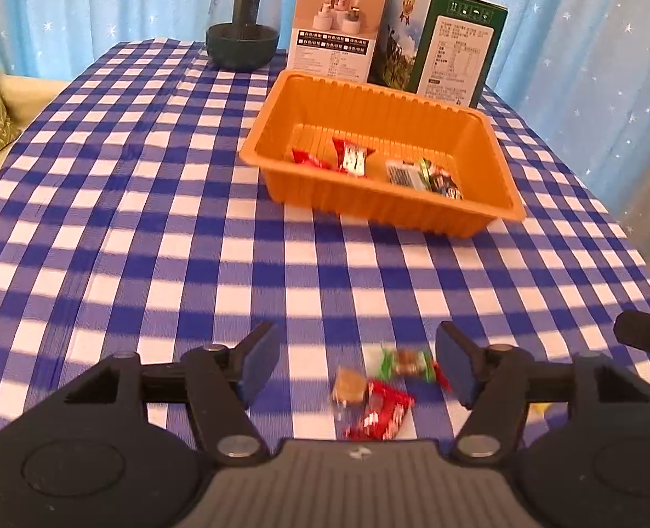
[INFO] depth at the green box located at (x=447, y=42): 0.49 m
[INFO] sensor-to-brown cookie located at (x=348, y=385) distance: 0.27 m
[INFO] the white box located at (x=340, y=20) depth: 0.53 m
